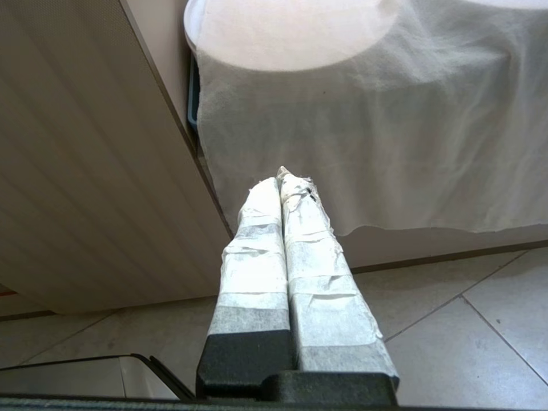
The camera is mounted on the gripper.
Find the distance between the spot at (230, 35) and the camera. Answer: approximately 398 mm
depth from camera for the spot at (474, 350) Answer: approximately 626 mm
How far is the spot at (416, 48) from me, looking through this camera? Answer: approximately 377 mm
Estimate the camera's range to the spot at (252, 145). Answer: approximately 403 mm
Tell me whether the spot at (124, 155) is closer to the camera than the spot at (459, 149). True or false? Answer: true
depth of the spot at (4, 340) Answer: approximately 747 mm
